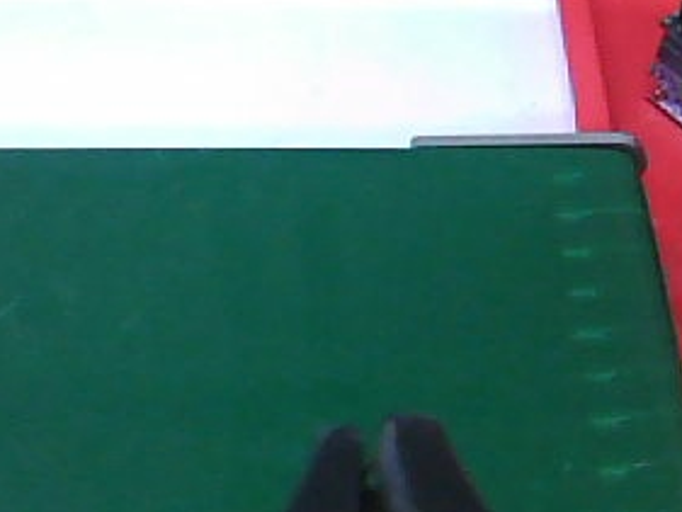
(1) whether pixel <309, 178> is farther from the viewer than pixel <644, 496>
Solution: yes
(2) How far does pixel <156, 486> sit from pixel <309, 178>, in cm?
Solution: 11.4
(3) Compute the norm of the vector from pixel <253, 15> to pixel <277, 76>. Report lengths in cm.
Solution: 4.0
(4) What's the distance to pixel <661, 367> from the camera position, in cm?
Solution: 34.9
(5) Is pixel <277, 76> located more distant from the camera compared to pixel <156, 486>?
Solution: yes
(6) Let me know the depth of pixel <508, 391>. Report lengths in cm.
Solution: 34.5
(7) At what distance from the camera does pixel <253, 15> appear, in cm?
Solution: 53.5
